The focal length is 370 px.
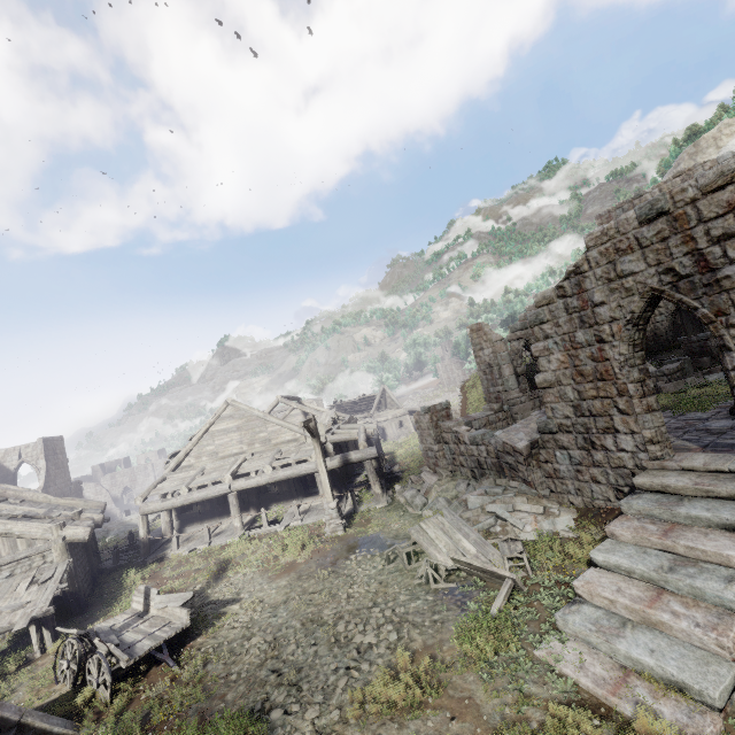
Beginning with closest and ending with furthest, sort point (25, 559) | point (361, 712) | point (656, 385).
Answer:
1. point (361, 712)
2. point (25, 559)
3. point (656, 385)

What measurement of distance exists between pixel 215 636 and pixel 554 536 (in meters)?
9.23

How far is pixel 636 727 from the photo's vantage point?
5.05 metres

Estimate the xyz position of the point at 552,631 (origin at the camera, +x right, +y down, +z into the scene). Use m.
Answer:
(3.45, 4.90, 6.84)

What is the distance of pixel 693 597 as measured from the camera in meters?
6.16

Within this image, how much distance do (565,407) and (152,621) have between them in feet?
42.6

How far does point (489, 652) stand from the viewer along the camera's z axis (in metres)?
6.66

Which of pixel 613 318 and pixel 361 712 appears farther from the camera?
pixel 613 318

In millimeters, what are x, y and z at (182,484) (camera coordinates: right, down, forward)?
(-9147, 5749, 18125)

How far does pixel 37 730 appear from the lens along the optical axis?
7105 millimetres

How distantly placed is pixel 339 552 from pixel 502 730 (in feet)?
27.1

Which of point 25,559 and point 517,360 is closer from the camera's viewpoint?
point 25,559

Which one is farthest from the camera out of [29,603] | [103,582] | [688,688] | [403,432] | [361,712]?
[403,432]

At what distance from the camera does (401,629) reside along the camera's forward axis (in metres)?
8.02

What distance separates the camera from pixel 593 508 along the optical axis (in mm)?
10594

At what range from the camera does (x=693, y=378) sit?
16.1m

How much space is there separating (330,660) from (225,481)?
1121 centimetres

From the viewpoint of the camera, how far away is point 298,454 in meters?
18.3

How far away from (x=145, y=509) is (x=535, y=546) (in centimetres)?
1687

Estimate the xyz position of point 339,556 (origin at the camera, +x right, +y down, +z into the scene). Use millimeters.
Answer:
(-961, 6450, 12547)

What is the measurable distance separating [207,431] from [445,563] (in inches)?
589

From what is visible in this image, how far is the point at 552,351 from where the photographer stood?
10766 mm

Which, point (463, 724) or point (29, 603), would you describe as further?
point (29, 603)
